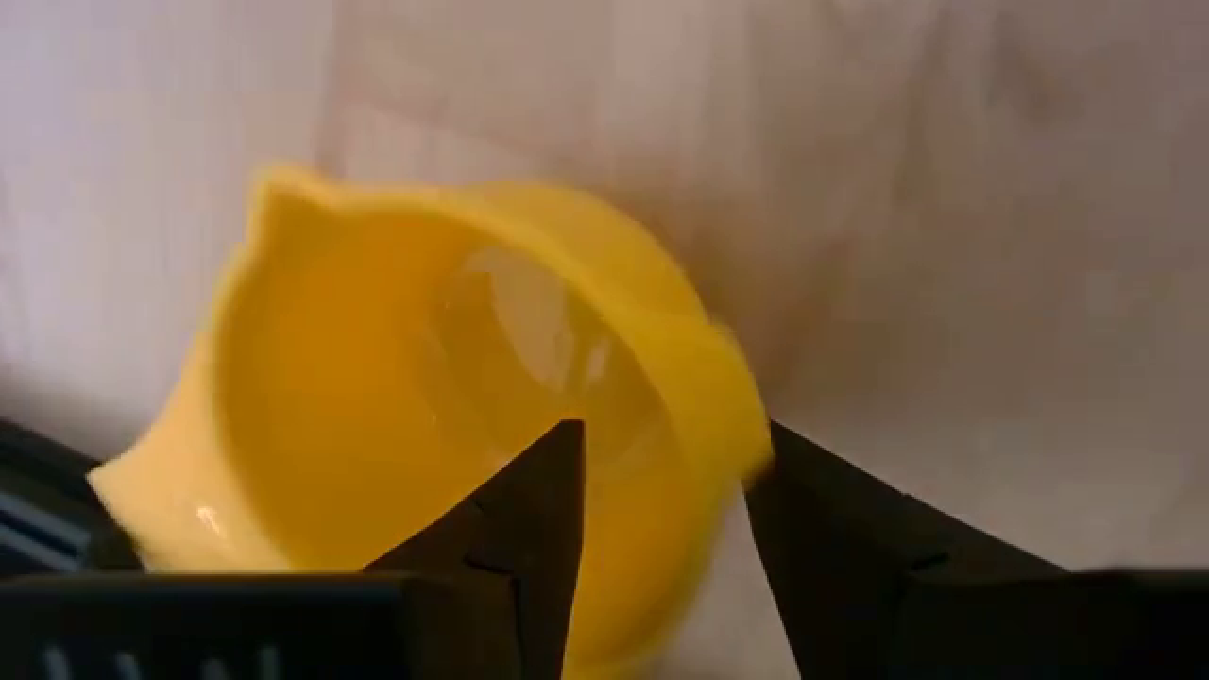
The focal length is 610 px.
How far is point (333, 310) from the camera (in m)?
0.108
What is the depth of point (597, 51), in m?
0.100
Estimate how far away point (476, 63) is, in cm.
10.6
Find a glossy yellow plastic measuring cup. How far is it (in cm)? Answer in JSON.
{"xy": [442, 318], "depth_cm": 12.0}
